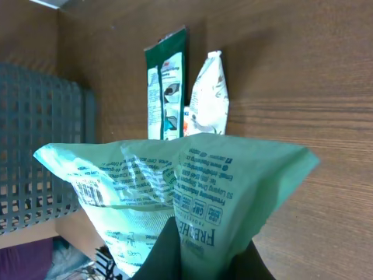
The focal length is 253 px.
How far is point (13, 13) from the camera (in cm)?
81.0
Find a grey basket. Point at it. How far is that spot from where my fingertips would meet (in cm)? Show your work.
Where the fingertips would meet: pixel (200, 231), depth: about 9.5 cm
Grey basket: pixel (23, 148), depth: about 55.8 cm
Ahead = object depth - fingertip depth = 55.8 - 9.5 = 46.3 cm
Right of the fingertips: about -39.5 cm
Down from the fingertips: about -1.5 cm
Total distance = sqrt(ahead^2 + right^2 + down^2) = sqrt(46.3^2 + (-39.5)^2 + (-1.5)^2) = 60.9 cm
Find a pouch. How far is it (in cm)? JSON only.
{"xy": [187, 183], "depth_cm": 7.8}
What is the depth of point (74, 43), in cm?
81.5
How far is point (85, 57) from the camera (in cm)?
75.1
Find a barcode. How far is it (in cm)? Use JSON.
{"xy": [90, 192], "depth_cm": 11.6}
